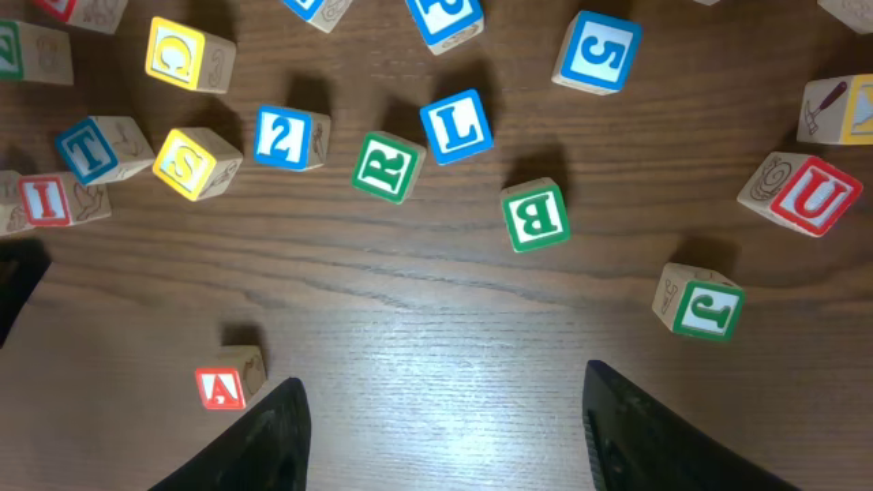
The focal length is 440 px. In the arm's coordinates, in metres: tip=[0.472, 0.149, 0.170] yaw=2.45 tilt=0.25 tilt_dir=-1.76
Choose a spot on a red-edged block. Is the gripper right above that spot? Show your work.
Red-edged block: at (820, 192)
Where the gripper would land: (469, 240)
Error right in the picture ≈ 0.167 m
Error up in the picture ≈ 0.034 m
Picture right, in the arm's axes = (cos(yaw), sin(yaw)) = (cos(2.45), sin(2.45)) = (-0.770, 0.638)
Picture up, in the arm's axes = (-sin(yaw), cos(yaw)) = (-0.638, -0.770)
Move = error right × picture right + error up × picture up = 0.167 × (-0.770, 0.638) + 0.034 × (-0.638, -0.770) = (-0.150, 0.080) m
Goal = tip + move = (0.472, 0.149) + (-0.150, 0.080) = (0.322, 0.229) m
Distance to move = √((-0.150)² + 0.080²) = 0.170 m
Lined up (within 0.02 m)? 0.170 ≥ 0.02, so no
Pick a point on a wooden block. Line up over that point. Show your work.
Wooden block: at (193, 56)
Where the gripper would land: (469, 240)
Error right in the picture ≈ -0.143 m
Error up in the picture ≈ 0.100 m
Picture right, in the arm's axes = (cos(yaw), sin(yaw)) = (cos(2.45), sin(2.45)) = (-0.770, 0.638)
Picture up, in the arm's axes = (-sin(yaw), cos(yaw)) = (-0.638, -0.770)
Move = error right × picture right + error up × picture up = -0.143 × (-0.770, 0.638) + 0.100 × (-0.638, -0.770) = (0.046, -0.168) m
Goal = tip + move = (0.472, 0.149) + (0.046, -0.168) = (0.518, -0.019) m
Distance to move = √(0.046² + (-0.168)²) = 0.174 m
Lined up to begin with (within 0.02 m)? 0.174 ≥ 0.02, so no
